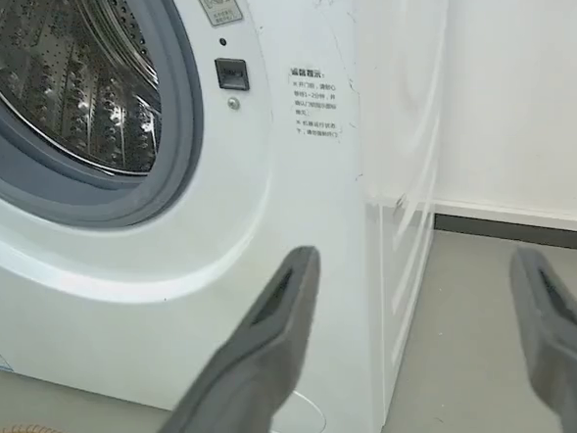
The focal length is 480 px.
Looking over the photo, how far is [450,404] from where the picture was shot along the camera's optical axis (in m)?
0.636

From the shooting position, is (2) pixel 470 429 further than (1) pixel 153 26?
Yes

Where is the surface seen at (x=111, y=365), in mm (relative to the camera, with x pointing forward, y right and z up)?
(653, -214, -186)

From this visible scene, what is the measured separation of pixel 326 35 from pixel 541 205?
0.685 meters

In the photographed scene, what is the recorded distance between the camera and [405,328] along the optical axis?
678mm

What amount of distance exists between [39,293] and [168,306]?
173 mm

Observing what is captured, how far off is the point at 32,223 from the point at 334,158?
14.69 inches

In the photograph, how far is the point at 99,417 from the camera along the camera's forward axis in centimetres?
72.4

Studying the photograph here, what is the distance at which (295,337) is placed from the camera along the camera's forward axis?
0.092m

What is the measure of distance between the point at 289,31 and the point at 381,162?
136 mm

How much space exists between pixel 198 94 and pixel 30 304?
1.247 feet

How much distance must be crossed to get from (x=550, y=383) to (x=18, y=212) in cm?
58.8

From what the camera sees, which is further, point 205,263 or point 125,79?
point 125,79

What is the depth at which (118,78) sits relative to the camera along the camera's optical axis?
71.7 centimetres

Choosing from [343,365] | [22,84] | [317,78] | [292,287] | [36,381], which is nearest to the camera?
[292,287]

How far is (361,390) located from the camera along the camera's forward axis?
0.499 metres

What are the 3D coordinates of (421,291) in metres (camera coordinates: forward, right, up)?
(0.819, 0.230, -0.132)

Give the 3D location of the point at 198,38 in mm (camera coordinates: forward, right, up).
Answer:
(363, -60, 124)

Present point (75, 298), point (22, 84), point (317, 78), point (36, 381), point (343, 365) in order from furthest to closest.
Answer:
point (36, 381) > point (22, 84) > point (75, 298) > point (343, 365) > point (317, 78)

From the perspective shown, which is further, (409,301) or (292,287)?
(409,301)

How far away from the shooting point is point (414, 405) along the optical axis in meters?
0.644

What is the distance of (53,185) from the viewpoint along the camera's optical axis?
57.2 centimetres

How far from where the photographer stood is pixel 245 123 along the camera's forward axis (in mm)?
387
